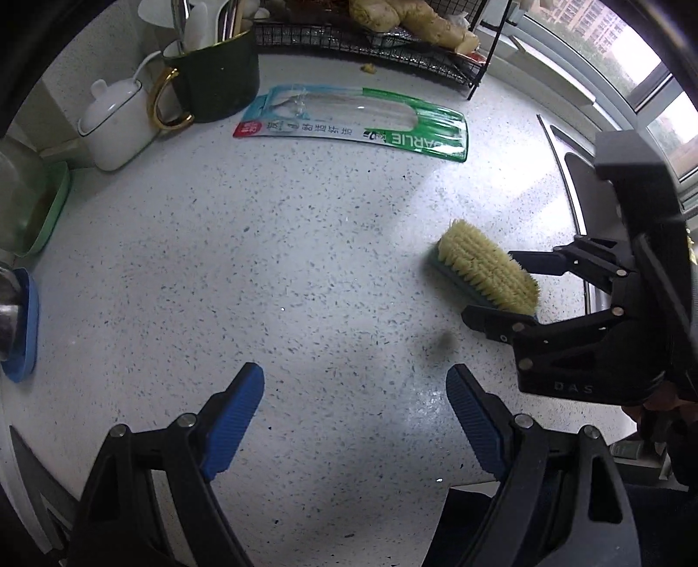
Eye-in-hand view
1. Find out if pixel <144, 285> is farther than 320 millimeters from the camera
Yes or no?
no
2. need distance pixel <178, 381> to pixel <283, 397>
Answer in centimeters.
The distance is about 7.4 centimeters.
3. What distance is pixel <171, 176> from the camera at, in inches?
Its depth is about 6.8 inches.
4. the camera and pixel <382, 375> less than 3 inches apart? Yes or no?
no
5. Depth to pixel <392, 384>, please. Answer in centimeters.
16.1 centimeters, roughly.
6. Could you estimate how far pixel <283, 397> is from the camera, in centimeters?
15.1 centimeters or so.
